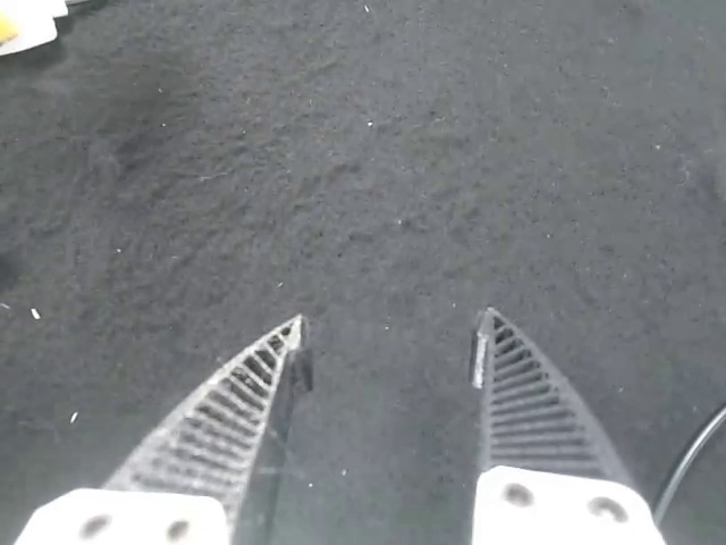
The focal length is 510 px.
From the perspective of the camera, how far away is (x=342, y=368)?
0.175 metres

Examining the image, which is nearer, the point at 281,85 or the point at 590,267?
the point at 590,267

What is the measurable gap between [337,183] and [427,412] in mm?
92

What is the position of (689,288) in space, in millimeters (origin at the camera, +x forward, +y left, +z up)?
(193, -124, -9)

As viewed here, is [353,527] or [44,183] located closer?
[353,527]

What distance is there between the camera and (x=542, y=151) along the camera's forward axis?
0.212m

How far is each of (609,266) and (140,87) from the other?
199mm

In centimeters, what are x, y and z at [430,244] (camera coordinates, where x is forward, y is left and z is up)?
(19.4, -2.8, 0.8)

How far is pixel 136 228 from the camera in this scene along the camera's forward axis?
190 mm

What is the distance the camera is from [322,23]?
0.230 metres

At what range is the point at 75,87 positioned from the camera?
21.1 cm

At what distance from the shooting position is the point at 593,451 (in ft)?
0.288

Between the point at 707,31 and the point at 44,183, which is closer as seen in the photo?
the point at 44,183

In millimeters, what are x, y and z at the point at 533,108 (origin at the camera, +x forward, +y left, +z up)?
(220, -75, 67)

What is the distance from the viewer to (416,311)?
0.184m

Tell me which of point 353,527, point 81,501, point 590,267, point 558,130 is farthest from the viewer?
point 558,130

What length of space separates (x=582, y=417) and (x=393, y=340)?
90 millimetres

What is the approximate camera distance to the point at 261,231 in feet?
0.632

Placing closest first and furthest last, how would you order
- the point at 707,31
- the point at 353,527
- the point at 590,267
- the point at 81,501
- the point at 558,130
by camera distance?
the point at 81,501
the point at 353,527
the point at 590,267
the point at 558,130
the point at 707,31

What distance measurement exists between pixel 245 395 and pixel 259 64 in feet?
0.538

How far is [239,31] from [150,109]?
5.4cm

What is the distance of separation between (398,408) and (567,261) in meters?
0.085

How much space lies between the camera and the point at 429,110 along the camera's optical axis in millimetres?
216
